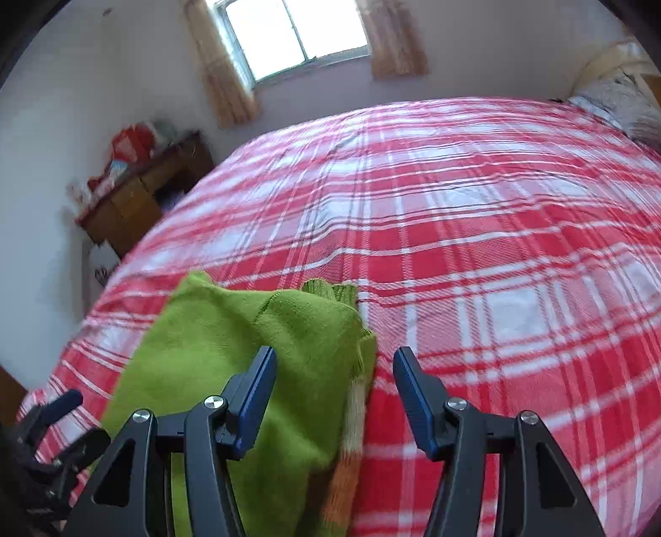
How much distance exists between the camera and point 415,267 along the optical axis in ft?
0.67

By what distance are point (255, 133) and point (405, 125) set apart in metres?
1.67

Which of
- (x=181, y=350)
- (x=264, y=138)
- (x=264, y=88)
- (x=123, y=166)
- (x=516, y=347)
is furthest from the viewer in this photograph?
(x=264, y=88)

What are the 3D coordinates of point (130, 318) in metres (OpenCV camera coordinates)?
(-0.289, 0.067, 0.287)

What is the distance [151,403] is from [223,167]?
861 mm

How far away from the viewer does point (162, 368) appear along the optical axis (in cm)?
14.4

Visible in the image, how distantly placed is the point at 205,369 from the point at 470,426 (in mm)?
147

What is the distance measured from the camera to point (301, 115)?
171.9 cm

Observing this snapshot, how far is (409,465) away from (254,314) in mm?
127

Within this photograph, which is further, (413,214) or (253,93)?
(253,93)

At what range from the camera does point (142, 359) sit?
15.5cm

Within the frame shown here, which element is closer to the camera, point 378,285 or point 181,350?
point 181,350

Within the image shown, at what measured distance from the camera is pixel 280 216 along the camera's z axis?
1.142 ft

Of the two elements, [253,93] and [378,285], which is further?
[253,93]

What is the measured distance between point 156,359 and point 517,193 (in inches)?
15.19

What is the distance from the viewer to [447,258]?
20.0 centimetres

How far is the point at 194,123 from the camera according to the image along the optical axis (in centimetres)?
177.9

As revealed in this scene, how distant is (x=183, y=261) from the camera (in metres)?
0.35

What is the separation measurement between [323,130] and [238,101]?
135.9 centimetres

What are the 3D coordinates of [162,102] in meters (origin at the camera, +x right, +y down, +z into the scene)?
(-1.506, -1.533, 1.616)

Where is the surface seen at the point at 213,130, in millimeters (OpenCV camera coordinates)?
(-995, -1194, 1827)

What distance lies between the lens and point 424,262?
205 mm

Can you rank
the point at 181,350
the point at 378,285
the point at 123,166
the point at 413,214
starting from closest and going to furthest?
the point at 181,350, the point at 378,285, the point at 413,214, the point at 123,166
